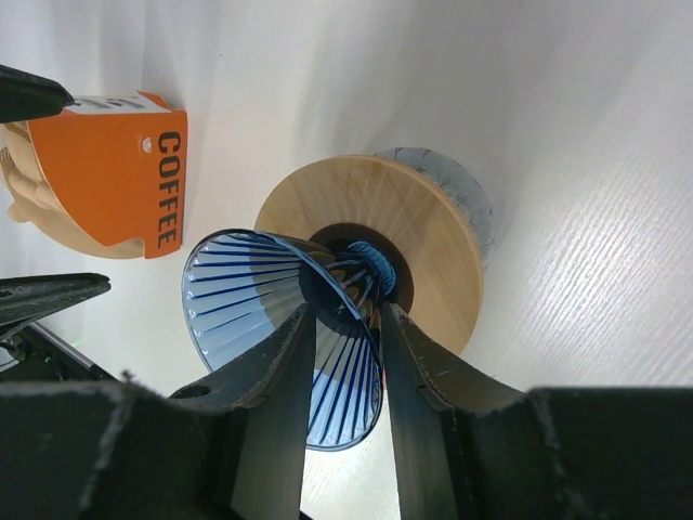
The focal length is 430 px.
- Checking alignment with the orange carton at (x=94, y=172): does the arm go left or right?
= left
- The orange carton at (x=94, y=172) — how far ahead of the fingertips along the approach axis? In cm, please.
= 14.3
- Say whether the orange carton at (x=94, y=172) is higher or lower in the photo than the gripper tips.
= higher
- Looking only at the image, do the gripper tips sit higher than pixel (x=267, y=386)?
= yes
